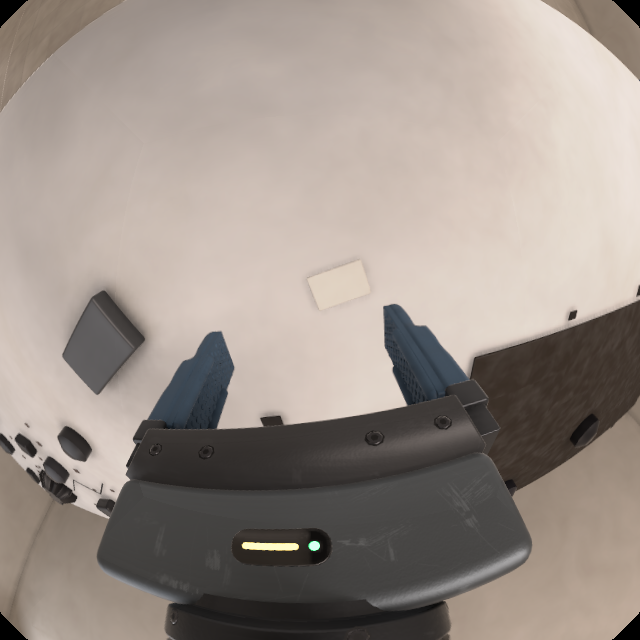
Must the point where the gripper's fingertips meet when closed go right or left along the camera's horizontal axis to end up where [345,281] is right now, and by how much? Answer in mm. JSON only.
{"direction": "right", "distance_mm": 36}

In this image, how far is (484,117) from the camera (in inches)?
7.48

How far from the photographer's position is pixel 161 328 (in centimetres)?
28.3

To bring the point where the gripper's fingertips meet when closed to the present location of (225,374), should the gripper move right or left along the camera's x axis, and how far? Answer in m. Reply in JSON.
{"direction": "left", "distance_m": 0.045}

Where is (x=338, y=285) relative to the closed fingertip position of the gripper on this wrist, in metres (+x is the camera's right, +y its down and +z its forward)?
(0.029, -0.047, 0.117)

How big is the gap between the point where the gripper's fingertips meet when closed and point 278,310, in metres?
0.136

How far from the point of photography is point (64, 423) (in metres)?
0.374

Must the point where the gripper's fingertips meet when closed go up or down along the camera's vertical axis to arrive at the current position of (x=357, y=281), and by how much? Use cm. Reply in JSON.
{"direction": "up", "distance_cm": 5.1}

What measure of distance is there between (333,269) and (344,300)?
0.036 m

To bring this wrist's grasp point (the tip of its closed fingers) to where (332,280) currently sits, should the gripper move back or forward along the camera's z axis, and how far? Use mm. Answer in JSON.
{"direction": "forward", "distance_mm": 114}

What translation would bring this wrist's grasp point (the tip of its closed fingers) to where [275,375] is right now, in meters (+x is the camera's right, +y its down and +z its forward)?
(-0.047, 0.058, 0.167)

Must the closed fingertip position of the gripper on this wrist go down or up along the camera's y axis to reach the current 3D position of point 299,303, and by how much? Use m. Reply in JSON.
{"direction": "up", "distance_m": 0.029}

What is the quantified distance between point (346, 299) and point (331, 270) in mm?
36

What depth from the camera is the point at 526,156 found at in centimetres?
20.6

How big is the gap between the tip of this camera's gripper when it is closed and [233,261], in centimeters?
14.8

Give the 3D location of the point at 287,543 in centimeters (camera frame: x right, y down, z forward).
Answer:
(-0.6, 4.0, 3.5)

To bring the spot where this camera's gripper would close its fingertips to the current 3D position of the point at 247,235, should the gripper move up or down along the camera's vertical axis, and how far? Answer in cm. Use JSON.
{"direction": "up", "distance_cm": 9.5}

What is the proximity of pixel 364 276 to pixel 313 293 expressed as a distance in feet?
0.184

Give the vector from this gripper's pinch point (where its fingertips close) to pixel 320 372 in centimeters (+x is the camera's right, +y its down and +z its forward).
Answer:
(1.0, 5.4, 16.8)

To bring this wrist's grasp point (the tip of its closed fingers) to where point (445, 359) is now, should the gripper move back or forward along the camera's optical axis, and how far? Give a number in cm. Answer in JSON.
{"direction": "back", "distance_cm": 6.0}
